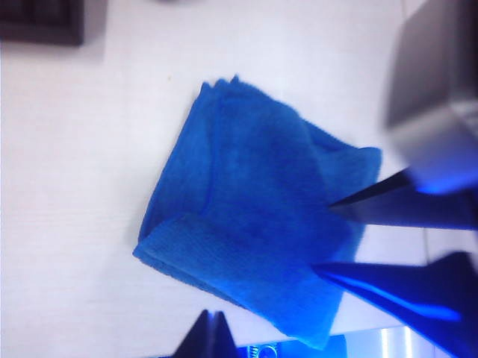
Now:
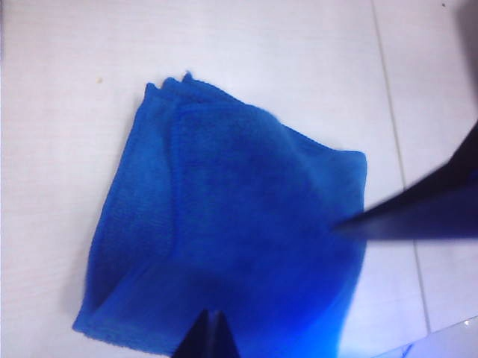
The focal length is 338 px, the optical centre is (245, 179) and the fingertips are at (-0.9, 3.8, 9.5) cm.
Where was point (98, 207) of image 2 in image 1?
[158, 172]
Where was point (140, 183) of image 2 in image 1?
[190, 156]
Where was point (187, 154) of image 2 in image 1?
[223, 137]
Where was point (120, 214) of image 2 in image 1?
[174, 178]
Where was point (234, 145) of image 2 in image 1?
[260, 132]
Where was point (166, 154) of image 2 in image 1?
[210, 136]
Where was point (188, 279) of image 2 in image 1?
[210, 231]
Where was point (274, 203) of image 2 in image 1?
[285, 183]
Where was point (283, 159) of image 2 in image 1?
[296, 147]
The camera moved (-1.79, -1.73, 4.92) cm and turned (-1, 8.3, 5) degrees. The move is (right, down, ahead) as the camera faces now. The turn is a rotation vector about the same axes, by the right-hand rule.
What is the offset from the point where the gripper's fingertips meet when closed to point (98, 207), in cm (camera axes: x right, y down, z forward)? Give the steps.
In image 1: (158, 172)
Lens distortion: small
Corrected for the turn = (158, 172) rotated by (1, -8.3, -5) degrees = (103, 176)
Shift in y = 176 - 207 = -31 px
Pixels from centre = 176 - 179 = -3 px
Depth = (focal length · move down - pixels from centre · move ahead) / shift = (338 · (-1.73) - (-3) · 4.92) / (-31) = (-584.74 - (-14.76)) / (-31) = -569.98 / (-31) = 18.4 cm
Right of the camera = (x - centre x) · depth / focal length = (98 - 245) · 18.4 / 338 = -8.0 cm
Down from the camera = (y - centre y) · depth / focal length = (207 - 179) · 18.4 / 338 = 1.5 cm
From the fingertips = (right, down, depth) - fingertips = (-8.0, 1.5, 18.4) - (-0.9, 3.8, 9.5) = (-7.1, -2.3, 8.9) cm
Between the fingers? no
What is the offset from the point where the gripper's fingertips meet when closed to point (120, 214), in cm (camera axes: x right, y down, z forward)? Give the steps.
In image 1: (174, 178)
Lens distortion: small
Corrected for the turn = (174, 178) rotated by (1, -8.3, -5) degrees = (121, 181)
Shift in y = 181 - 214 = -33 px
Pixels from centre = 181 - 179 = 2 px
Depth = (focal length · move down - pixels from centre · move ahead) / shift = (338 · (-1.73) - 2 · 4.92) / (-33) = (-584.74 - 9.84) / (-33) = -594.58 / (-33) = 18.0 cm
Right of the camera = (x - centre x) · depth / focal length = (120 - 245) · 18.0 / 338 = -6.7 cm
Down from the camera = (y - centre y) · depth / focal length = (214 - 179) · 18.0 / 338 = 1.9 cm
From the fingertips = (right, down, depth) - fingertips = (-6.7, 1.9, 18.0) - (-0.9, 3.8, 9.5) = (-5.8, -1.9, 8.5) cm
Between the fingers? no
